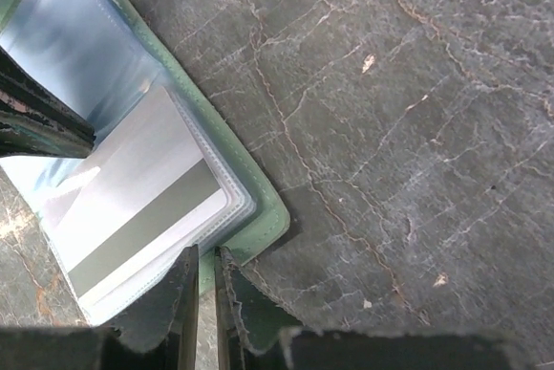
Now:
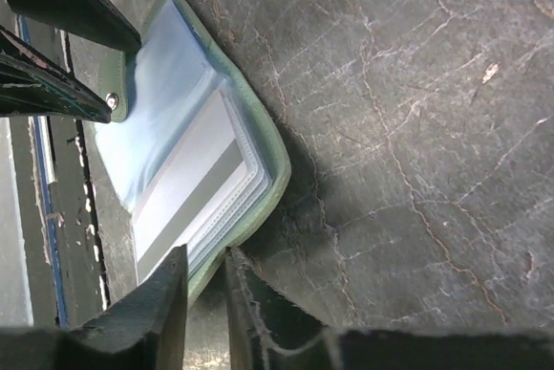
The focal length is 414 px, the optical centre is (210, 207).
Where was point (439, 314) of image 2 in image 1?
[342, 279]
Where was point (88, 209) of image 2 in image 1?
out of view
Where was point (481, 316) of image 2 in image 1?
[375, 276]
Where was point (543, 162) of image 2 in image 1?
[414, 141]
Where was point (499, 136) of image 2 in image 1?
[378, 120]
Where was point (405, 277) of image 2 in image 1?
[310, 251]
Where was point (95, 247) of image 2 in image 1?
out of view
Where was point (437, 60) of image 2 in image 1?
[323, 50]
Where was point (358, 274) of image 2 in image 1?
[267, 253]
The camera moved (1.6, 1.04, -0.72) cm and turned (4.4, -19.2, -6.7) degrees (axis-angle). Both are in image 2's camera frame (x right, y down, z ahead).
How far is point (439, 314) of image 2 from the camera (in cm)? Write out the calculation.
In image 1: (342, 279)
Lens distortion: small
With the camera's turn undone = (342, 279) rotated by (-4.4, 19.2, 6.7) degrees = (511, 357)
Disparity in x = 511 - 439 = 72 px
Pixels from centre = 511 - 210 = 301 px
Depth = (focal length × move right - pixels from centre × move ahead) / disparity = (414 × 1.6 - 301 × (-0.72)) / 72 = (662.4 - (-216.72)) / 72 = 879.12 / 72 = 12.2 cm
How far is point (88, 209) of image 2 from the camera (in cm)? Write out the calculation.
In image 1: out of view, so can't triangulate
Depth by eye ≈ 28.4 cm
